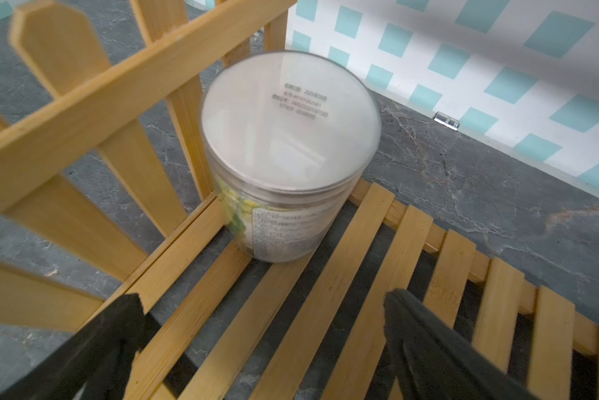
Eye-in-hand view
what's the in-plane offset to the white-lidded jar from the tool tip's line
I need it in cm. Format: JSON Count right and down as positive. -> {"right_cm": 1.3, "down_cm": -5.2}
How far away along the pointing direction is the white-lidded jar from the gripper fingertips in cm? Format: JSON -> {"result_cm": 5.6}
